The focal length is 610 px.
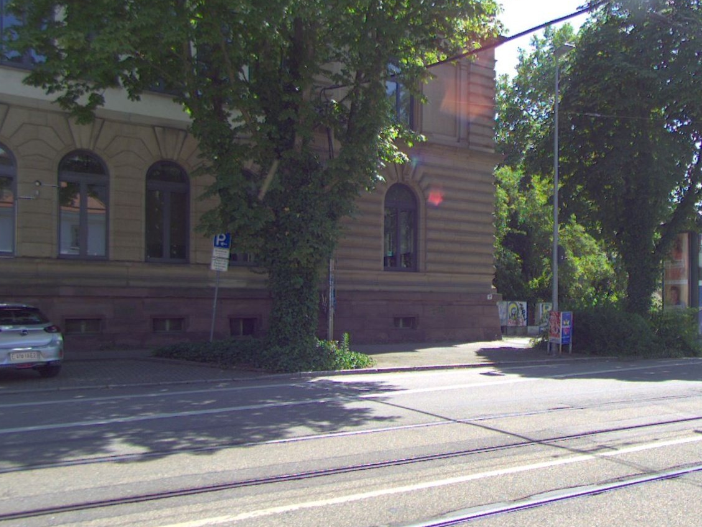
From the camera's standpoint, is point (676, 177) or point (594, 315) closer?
point (594, 315)

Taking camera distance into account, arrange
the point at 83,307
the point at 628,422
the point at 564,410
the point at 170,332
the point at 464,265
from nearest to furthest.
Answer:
the point at 628,422, the point at 564,410, the point at 83,307, the point at 170,332, the point at 464,265

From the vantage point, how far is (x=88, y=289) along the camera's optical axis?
17408 millimetres

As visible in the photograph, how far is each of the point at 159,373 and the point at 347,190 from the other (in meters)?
6.18

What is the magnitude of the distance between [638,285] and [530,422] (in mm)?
13651

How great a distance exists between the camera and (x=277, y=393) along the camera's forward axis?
34.8ft

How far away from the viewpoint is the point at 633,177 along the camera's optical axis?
19308 mm

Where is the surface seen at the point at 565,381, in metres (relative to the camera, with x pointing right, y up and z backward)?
(4.26, -2.24, -11.74)

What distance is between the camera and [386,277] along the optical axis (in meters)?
21.5

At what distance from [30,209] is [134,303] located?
11.5ft

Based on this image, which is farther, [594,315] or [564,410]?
[594,315]

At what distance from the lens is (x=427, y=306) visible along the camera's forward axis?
22.0m

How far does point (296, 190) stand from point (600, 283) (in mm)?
23918

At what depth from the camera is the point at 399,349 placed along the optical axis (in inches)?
720

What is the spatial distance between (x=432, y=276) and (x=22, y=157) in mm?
13135

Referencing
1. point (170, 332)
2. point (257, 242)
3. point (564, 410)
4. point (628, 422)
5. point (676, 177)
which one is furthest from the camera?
point (676, 177)

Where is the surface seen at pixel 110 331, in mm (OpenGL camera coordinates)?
(-6660, -1853, -17642)

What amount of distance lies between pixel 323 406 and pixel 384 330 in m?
12.3

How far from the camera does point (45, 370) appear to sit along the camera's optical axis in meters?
12.3

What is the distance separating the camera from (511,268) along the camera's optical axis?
27.8 metres

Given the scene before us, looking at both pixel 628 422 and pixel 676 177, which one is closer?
pixel 628 422

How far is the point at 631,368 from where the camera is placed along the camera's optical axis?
14.2 m

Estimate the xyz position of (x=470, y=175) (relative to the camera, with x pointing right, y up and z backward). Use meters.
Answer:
(4.58, 3.22, -23.26)
